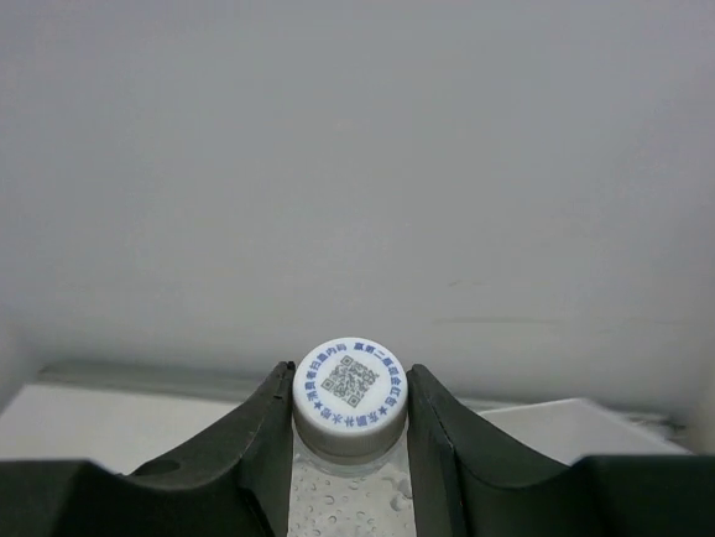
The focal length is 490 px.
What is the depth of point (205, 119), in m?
0.568
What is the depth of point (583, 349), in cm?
67.1
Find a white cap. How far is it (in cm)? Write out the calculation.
Location: (350, 382)
Edge pixels: (350, 338), (350, 463)
Size in pixels = 463 - 338 = 125 px
Real size ≈ 3.4 cm
Distance from the camera = focal length * real size / size in pixels = 490 * 3.4 / 125 = 13.3 cm
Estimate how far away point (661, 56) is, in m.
0.421
